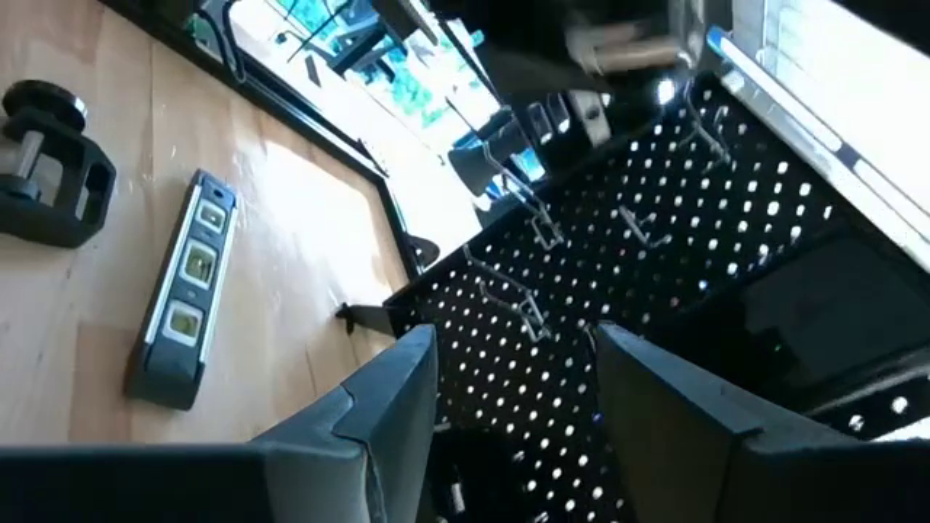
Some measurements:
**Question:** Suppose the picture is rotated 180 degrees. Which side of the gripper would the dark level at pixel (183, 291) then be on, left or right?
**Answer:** Right

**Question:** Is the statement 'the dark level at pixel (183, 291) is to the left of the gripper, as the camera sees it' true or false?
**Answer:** True

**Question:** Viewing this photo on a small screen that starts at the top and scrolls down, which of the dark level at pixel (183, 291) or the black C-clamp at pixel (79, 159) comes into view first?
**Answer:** The black C-clamp

